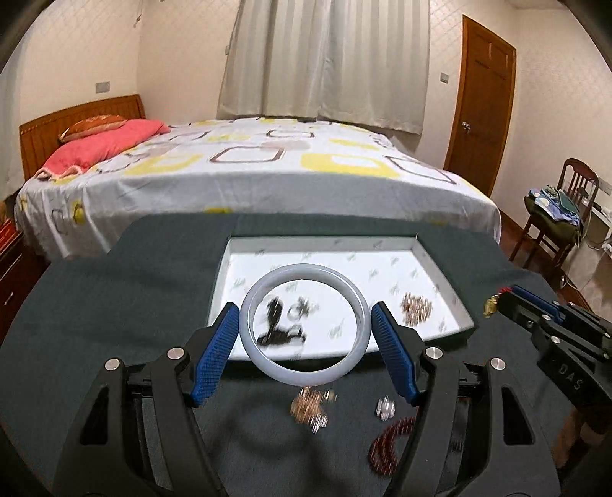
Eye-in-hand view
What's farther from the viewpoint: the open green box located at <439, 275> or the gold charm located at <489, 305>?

The open green box.

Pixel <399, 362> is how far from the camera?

Around 0.072 m.

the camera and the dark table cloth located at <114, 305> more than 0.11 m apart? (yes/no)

Yes.

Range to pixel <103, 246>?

Around 0.549 m.

